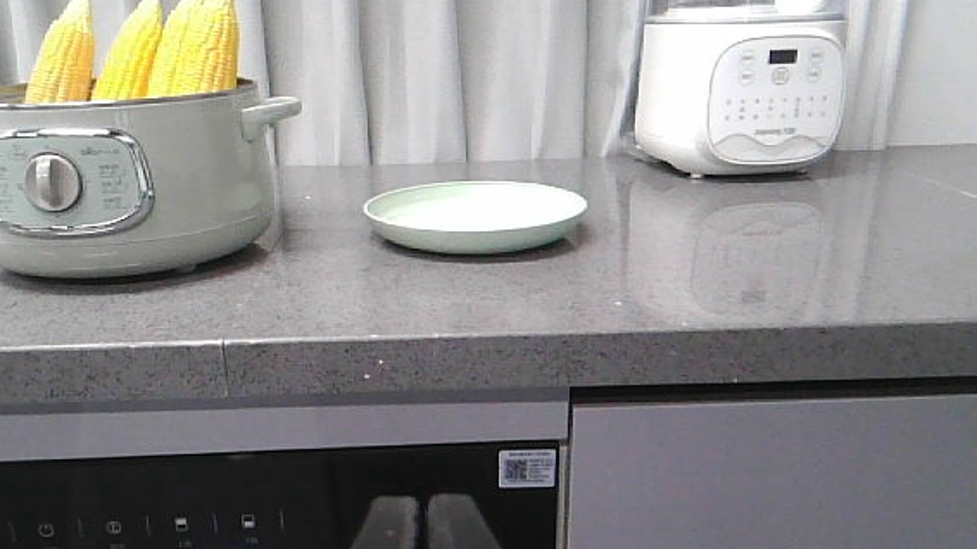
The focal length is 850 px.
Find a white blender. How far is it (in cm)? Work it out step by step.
Pixel: (741, 63)
Opposite edges: (641, 67), (843, 67)
Span in pixels = 843 − 641 = 202 px
Physical span ≈ 22.2 cm
Distance = focal length × physical span / span in pixels = 850 × 22.2 / 202 = 93.4 cm
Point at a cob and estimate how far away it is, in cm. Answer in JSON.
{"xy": [66, 57], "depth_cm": 74.1}
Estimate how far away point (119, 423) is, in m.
0.58
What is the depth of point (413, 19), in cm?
108.7
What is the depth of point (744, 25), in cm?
90.5
